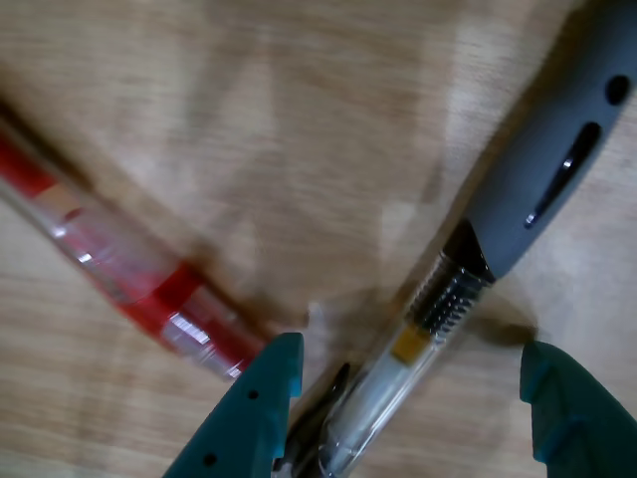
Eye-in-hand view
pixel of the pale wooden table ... (300, 119)
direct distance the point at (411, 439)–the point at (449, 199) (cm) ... 9.7
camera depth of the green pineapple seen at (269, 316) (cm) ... No green pineapple visible.
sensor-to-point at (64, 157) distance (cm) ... 12.5
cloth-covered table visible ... 0.
